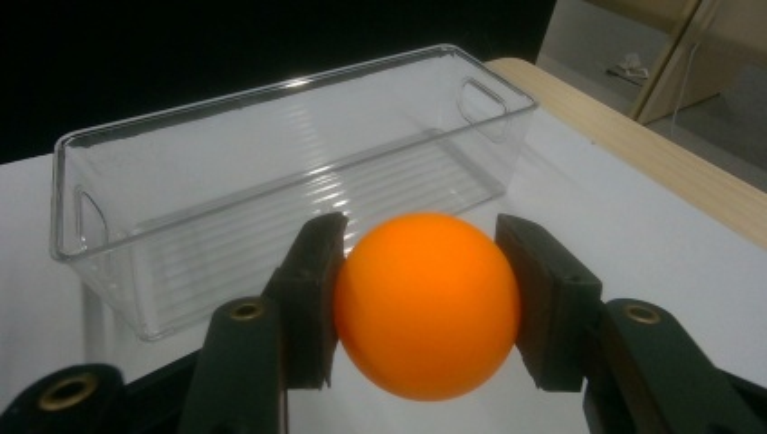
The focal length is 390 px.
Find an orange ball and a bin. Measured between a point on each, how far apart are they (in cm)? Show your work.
Orange ball: at (426, 302), depth ≈ 6.2 cm
Bin: at (272, 190), depth ≈ 18.3 cm
Gap in the image plane ≈ 6.4 cm
Depth gap = 18.3 - 6.2 = 12.1 cm
Distance = √(gap in the image plane² + depth gap²) = √(6.4² + 12.1²) = 13.7 cm
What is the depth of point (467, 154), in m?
0.233
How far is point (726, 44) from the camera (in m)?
1.265
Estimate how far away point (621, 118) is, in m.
0.396
